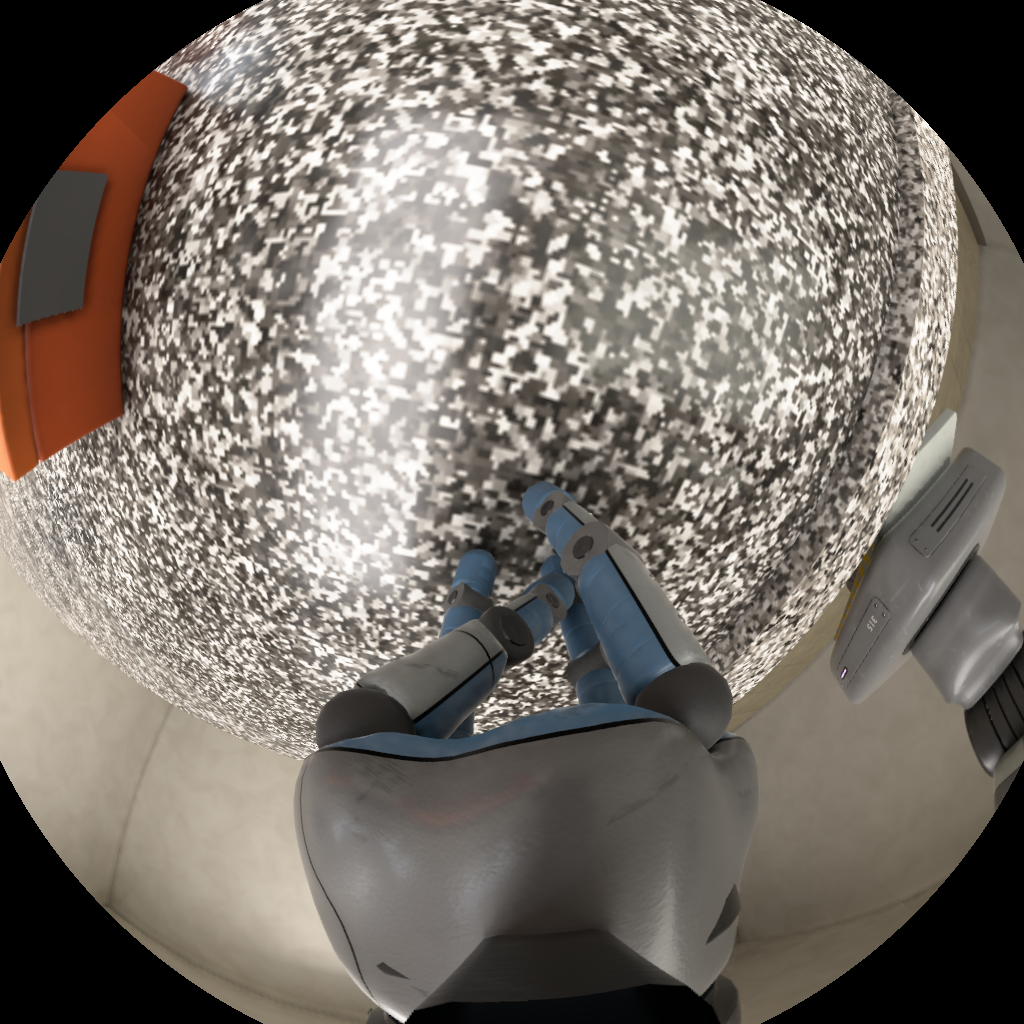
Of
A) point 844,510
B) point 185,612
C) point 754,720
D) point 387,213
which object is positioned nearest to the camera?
point 387,213

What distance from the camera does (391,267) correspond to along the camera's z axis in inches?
3.34

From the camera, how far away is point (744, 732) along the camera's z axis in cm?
290.4

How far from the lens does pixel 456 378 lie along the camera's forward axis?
10.6 centimetres

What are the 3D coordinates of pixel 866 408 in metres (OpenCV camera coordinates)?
(0.194, -0.057, 0.109)

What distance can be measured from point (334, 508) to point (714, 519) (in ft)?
0.553

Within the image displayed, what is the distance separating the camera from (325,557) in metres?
0.140

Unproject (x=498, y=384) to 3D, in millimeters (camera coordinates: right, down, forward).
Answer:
(-4, -42, 108)

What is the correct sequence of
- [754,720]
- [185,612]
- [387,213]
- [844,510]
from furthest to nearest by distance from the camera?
[754,720], [185,612], [844,510], [387,213]

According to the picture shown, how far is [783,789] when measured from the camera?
1.988 meters

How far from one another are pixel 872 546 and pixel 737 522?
237 mm

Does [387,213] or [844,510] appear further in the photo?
[844,510]

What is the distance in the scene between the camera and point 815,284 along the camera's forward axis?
8.3cm

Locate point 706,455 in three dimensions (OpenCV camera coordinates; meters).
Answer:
(0.081, -0.023, 0.125)

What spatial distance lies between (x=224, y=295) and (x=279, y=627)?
0.581 ft

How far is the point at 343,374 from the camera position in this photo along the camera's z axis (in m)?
0.102

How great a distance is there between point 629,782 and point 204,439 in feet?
0.579

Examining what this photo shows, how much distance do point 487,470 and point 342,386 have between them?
0.200 feet

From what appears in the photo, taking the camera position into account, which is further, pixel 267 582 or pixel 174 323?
pixel 267 582

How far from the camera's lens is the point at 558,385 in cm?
10.9

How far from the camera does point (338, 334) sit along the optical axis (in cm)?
9.4

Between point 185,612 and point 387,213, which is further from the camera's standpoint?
point 185,612

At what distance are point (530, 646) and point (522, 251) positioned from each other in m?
0.113
